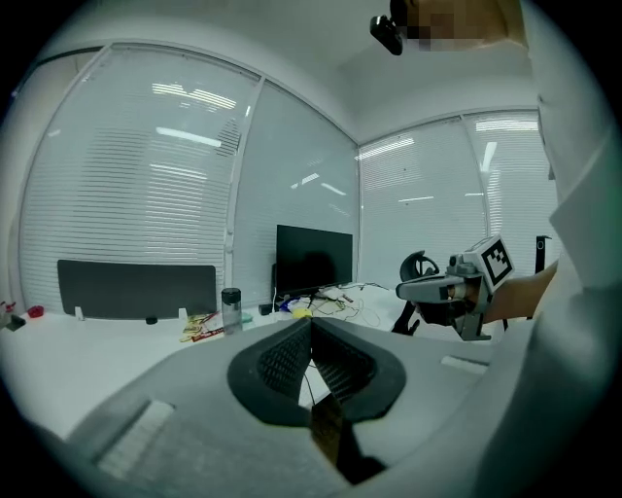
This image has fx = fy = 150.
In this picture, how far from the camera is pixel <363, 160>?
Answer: 156.3 cm
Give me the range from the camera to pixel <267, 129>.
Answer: 82.7 cm
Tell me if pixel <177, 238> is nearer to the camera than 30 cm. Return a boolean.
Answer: False
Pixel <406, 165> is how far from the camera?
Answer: 121.2 cm
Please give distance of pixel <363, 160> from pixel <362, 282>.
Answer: 144.5 cm
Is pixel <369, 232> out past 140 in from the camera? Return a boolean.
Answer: False
